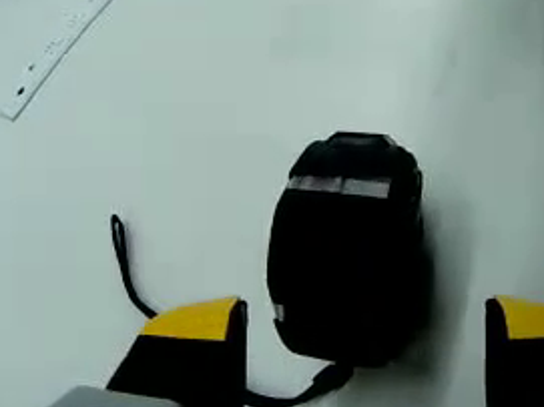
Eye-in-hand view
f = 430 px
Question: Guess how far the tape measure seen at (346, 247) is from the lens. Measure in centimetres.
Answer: 13.3 centimetres

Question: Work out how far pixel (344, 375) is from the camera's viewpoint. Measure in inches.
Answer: 7.0 inches

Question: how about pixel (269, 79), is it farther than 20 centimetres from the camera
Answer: Yes

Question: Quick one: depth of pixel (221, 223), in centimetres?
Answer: 23.8 centimetres

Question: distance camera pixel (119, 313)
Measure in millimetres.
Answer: 231 millimetres

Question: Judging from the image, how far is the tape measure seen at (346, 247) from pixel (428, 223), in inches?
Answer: 3.4 inches

